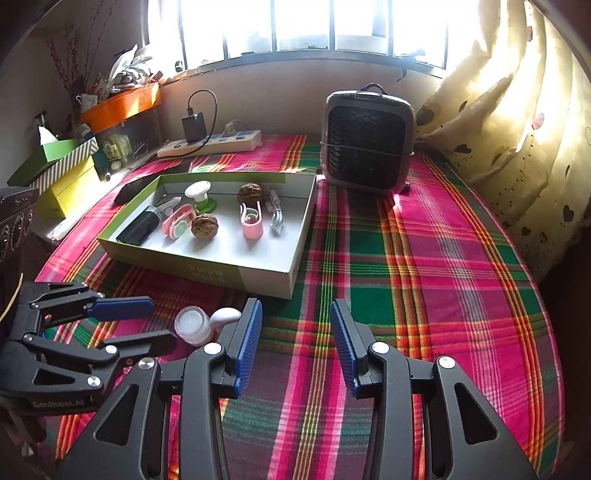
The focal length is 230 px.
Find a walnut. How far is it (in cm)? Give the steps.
Position in the image: (204, 227)
Opposite edges: (205, 213), (205, 239)
Size in pixels = 239 - 213 = 26 px
Real size ~ 2.7 cm
Distance from the camera = focal length * real size / size in pixels = 230 * 2.7 / 26 = 23.9 cm
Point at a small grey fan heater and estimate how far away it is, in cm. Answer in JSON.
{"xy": [368, 129], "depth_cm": 23.1}
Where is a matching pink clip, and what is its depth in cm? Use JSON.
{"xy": [175, 225], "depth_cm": 23.8}
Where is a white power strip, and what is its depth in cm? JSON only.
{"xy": [245, 140], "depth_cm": 42.2}
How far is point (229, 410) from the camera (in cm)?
11.9
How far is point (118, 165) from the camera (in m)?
0.485
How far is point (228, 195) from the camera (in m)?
0.298
